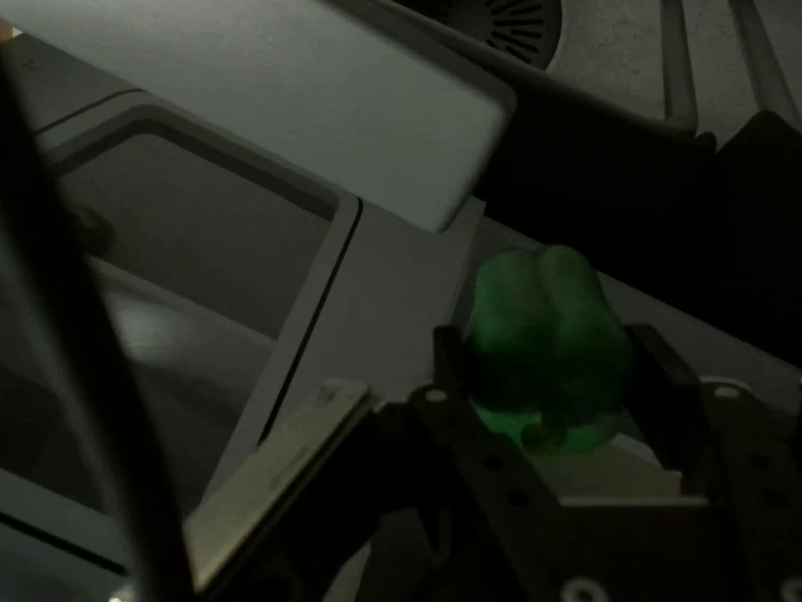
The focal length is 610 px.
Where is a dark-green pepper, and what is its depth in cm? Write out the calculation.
Position in the image: (550, 308)
Edges: (463, 349), (632, 349)
Apparent span = 632 - 463 = 169 px
Physical span ~ 4.3 cm
Depth = focal length * physical span / apparent span = 610 * 4.3 / 169 = 15.5 cm
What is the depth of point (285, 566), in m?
0.083
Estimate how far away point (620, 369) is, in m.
0.152
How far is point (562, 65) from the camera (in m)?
0.806
